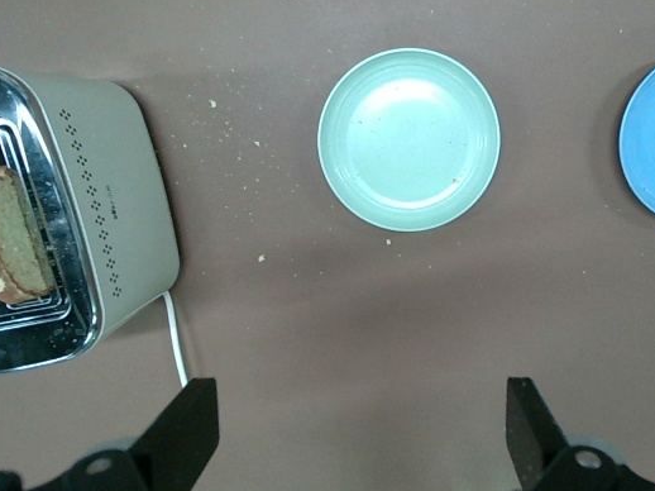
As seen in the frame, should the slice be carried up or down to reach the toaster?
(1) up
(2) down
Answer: (1)
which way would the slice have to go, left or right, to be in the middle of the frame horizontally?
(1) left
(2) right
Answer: (2)
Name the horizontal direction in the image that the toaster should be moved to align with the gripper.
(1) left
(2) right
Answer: (2)
